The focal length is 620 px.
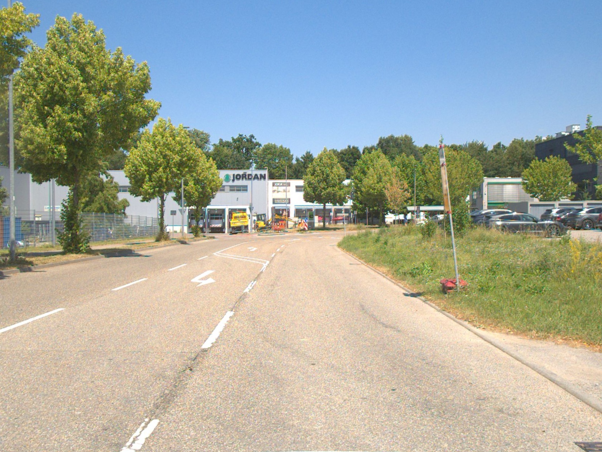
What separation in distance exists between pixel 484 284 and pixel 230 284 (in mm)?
6204

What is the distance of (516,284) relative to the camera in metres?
12.5

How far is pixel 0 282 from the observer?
49.6ft

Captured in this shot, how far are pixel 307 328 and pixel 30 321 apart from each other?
14.0ft

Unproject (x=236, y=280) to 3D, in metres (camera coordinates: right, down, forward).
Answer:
(-1.70, 1.39, 16.39)

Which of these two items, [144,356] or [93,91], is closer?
[144,356]

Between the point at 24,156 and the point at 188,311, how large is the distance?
45.8ft

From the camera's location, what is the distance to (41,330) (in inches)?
340

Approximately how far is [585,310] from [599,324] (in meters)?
1.00

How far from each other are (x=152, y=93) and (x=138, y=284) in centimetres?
1210

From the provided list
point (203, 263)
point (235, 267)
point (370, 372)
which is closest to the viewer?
point (370, 372)

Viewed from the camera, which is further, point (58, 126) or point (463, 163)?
point (463, 163)

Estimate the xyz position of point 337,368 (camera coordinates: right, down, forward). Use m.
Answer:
(0.40, 1.47, 6.68)

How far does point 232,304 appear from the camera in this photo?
38.3 ft

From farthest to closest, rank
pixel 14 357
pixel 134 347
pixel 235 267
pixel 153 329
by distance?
pixel 235 267
pixel 153 329
pixel 134 347
pixel 14 357

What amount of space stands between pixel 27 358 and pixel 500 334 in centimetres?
603

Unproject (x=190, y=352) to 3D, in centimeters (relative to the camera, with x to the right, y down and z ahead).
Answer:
(-131, 142, 731)

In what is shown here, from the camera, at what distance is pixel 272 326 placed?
9.17m

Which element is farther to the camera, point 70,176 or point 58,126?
point 70,176

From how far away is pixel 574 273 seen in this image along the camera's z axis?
12.3m

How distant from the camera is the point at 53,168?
24.1 m

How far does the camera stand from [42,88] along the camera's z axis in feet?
71.0

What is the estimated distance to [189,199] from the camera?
53.3 metres
